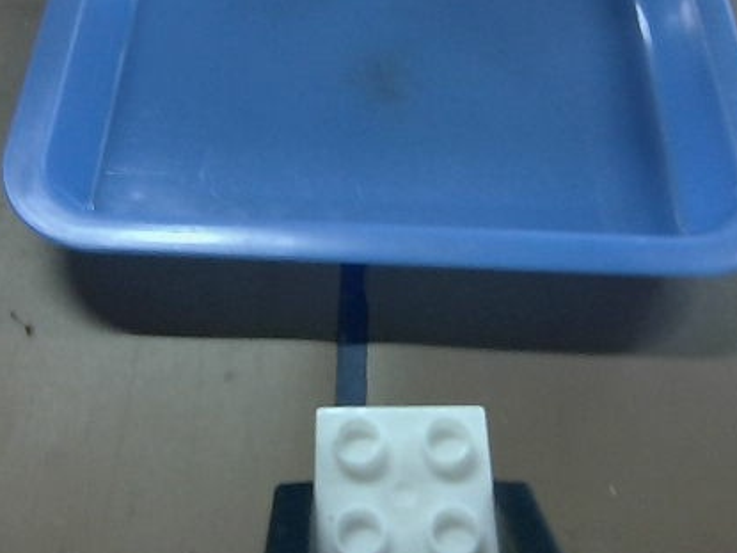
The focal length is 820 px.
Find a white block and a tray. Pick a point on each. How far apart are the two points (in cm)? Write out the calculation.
White block: at (402, 473), depth ≈ 14.0 cm
Tray: at (517, 91), depth ≈ 33.8 cm
Difference in the image plane ≈ 11.6 cm
Depth difference = 33.8 − 14.0 = 19.8 cm
Distance = √(difference in the image plane² + depth difference²) = √(11.6² + 19.8²) = 22.9 cm
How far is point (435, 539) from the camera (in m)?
0.13
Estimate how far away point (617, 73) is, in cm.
34.4
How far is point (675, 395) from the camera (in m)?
0.27
